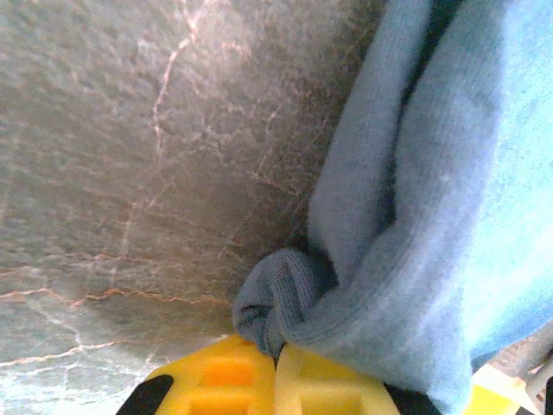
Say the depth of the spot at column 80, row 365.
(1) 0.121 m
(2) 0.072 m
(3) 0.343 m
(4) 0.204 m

(2)

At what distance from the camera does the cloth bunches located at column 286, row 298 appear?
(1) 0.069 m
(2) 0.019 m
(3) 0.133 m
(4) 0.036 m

(1)

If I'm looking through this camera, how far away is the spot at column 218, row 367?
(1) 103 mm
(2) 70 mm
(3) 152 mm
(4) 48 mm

(2)

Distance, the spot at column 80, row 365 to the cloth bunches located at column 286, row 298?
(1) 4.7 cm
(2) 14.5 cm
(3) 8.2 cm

(1)

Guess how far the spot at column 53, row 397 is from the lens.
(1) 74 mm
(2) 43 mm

(1)

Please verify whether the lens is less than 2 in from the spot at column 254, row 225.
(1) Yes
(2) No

(2)

